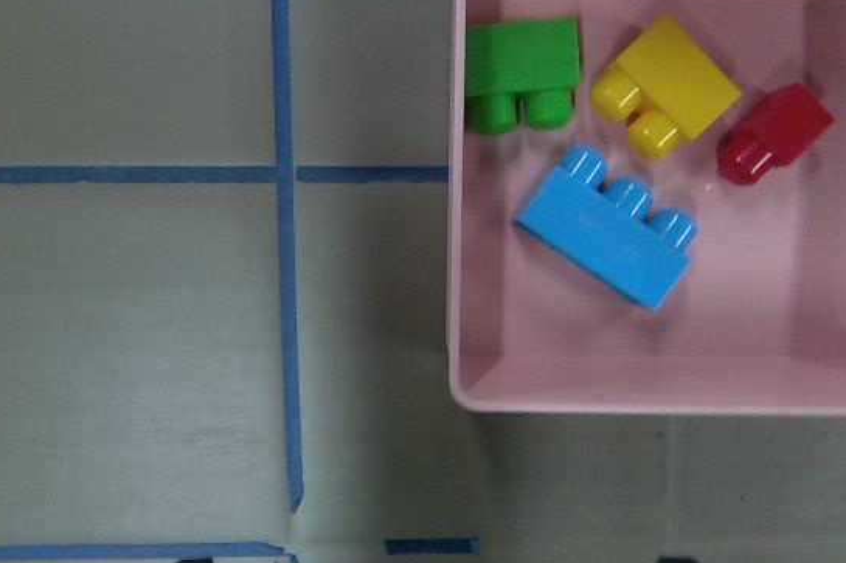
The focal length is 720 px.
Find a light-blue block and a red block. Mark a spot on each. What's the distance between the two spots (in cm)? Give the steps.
Light-blue block: at (599, 228), depth ≈ 40.6 cm
Red block: at (789, 120), depth ≈ 40.1 cm
Difference across the image ≈ 12.1 cm
Depth difference = 40.6 − 40.1 = 0.5 cm
Total distance = √(difference across the image² + depth difference²) = √(12.1² + 0.5²) = 12.1 cm
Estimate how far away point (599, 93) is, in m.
0.410
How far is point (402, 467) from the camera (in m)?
0.455
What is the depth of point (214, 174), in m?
0.432
